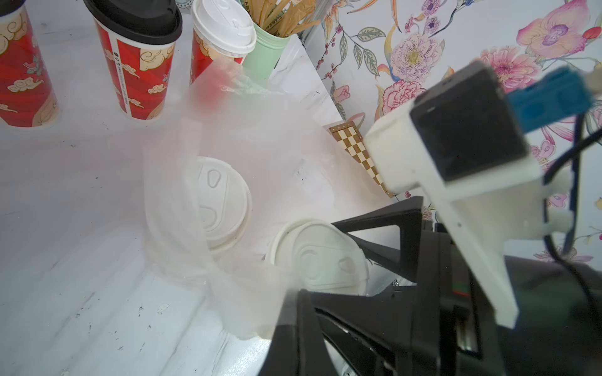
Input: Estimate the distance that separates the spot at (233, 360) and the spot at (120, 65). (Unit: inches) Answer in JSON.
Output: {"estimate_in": 15.4}
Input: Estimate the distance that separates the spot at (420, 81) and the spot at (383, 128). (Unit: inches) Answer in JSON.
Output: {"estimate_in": 24.4}
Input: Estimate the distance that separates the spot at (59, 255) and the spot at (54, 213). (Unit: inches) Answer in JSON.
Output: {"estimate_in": 1.9}
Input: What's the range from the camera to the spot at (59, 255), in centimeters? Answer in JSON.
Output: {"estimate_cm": 24.8}
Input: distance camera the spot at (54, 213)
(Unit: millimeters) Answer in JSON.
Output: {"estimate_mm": 258}
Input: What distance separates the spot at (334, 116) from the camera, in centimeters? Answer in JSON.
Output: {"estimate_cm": 65.0}
